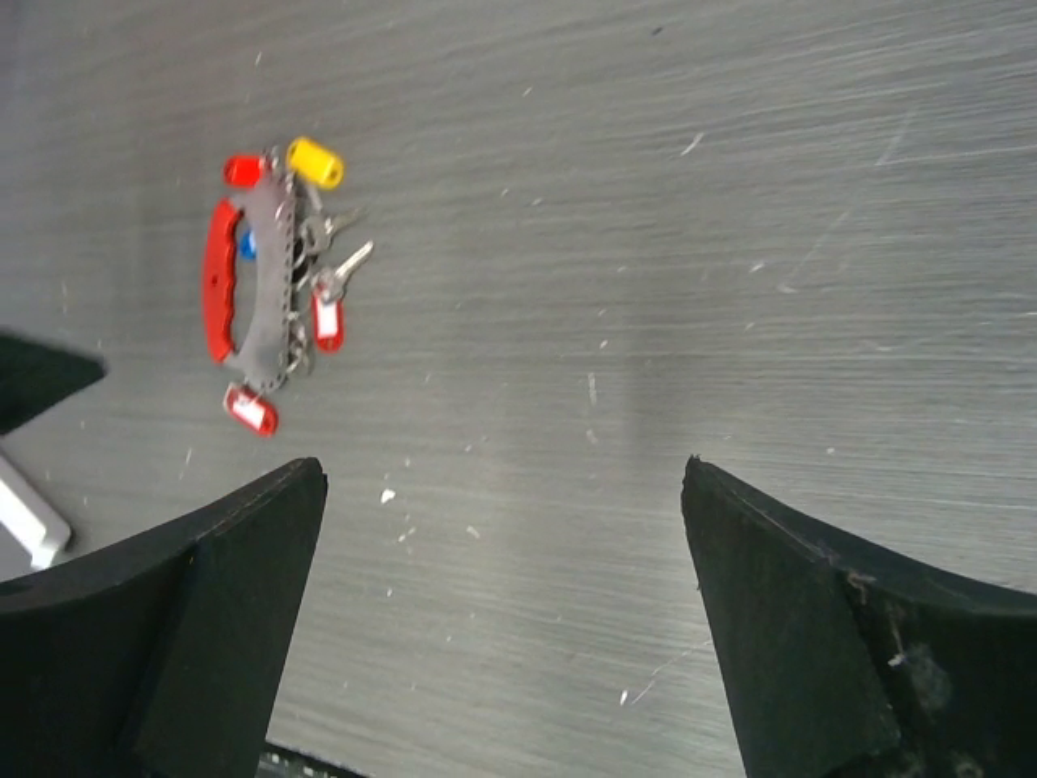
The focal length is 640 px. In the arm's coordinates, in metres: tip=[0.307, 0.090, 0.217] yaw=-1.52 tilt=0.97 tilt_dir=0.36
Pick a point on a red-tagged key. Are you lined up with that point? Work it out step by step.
Red-tagged key: at (243, 404)
Spot straight below the gripper: (665, 440)
Offset right in the picture ≈ -0.296 m
Offset up in the picture ≈ 0.021 m
Picture right, in the arm's axes = (cos(yaw), sin(yaw)) = (cos(-1.52), sin(-1.52)) = (0.051, -0.999)
Picture up, in the arm's axes = (-sin(yaw), cos(yaw)) = (0.999, 0.051)
Move = offset right * picture right + offset up * picture up = -0.296 * (0.051, -0.999) + 0.021 * (0.999, 0.051) = (0.006, 0.297) m
Goal = tip + move = (0.307, 0.090) + (0.006, 0.297) = (0.313, 0.387) m
Length of the move = sqrt(0.006^2 + 0.297^2) = 0.297 m
Lined up (within 0.02 m)? 0.297 >= 0.02, so no
